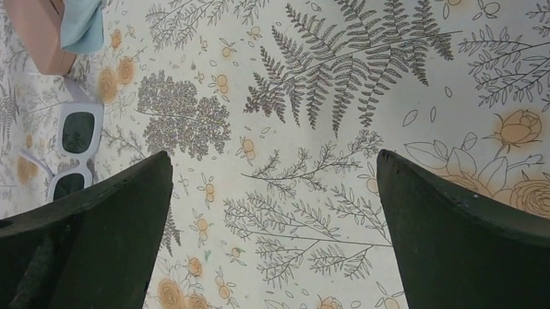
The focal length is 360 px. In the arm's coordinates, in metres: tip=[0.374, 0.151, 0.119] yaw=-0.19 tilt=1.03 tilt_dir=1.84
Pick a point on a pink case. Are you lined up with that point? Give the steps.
Pink case: at (34, 6)
Spot straight below the gripper: (370, 145)
Error right in the image ≈ -0.408 m
Error up in the image ≈ 0.157 m
Image right, in the arm's axes = (cos(yaw), sin(yaw)) = (cos(-0.19), sin(-0.19)) = (0.982, -0.189)
Image up, in the arm's axes = (-sin(yaw), cos(yaw)) = (0.189, 0.982)
Move = error right × image right + error up × image up = -0.408 × (0.982, -0.189) + 0.157 × (0.189, 0.982) = (-0.371, 0.231) m
Goal = tip + move = (0.374, 0.151) + (-0.371, 0.231) = (0.003, 0.382) m
Distance to move = √((-0.371)² + 0.231²) = 0.437 m
Lined up (within 0.02 m)? 0.437 ≥ 0.02, so no
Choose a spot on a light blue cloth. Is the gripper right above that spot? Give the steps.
Light blue cloth: at (81, 29)
Spot straight below the gripper: (370, 145)
Error right in the image ≈ -0.332 m
Error up in the image ≈ 0.121 m
Image right, in the arm's axes = (cos(yaw), sin(yaw)) = (cos(-0.19), sin(-0.19)) = (0.982, -0.189)
Image up, in the arm's axes = (-sin(yaw), cos(yaw)) = (0.189, 0.982)
Move = error right × image right + error up × image up = -0.332 × (0.982, -0.189) + 0.121 × (0.189, 0.982) = (-0.303, 0.182) m
Goal = tip + move = (0.374, 0.151) + (-0.303, 0.182) = (0.071, 0.333) m
Distance to move = √((-0.303)² + 0.182²) = 0.353 m
Lined up (within 0.02 m)? 0.353 ≥ 0.02, so no
